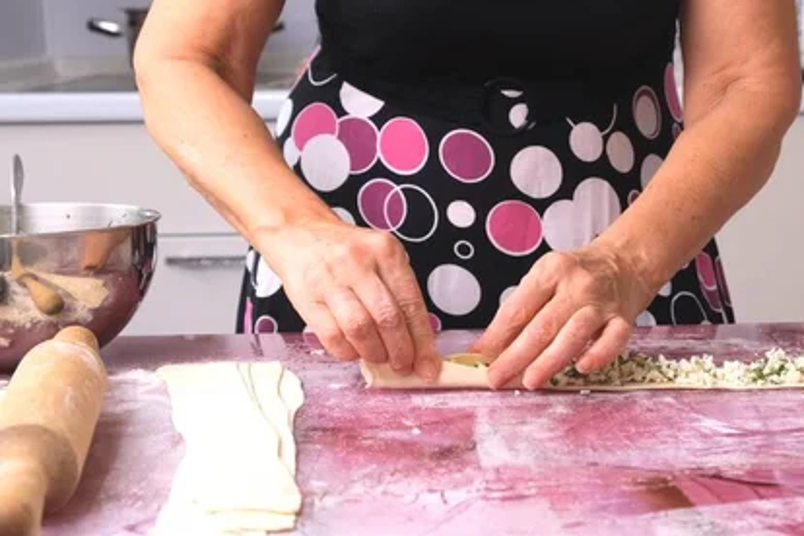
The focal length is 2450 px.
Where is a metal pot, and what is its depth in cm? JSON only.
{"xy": [133, 28], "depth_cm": 350.5}
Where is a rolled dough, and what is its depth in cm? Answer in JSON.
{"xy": [476, 377], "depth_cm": 185.1}
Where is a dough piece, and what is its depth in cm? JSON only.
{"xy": [711, 375], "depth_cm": 186.3}
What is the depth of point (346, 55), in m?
2.14
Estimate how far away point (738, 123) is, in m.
2.08
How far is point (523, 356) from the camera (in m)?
1.82
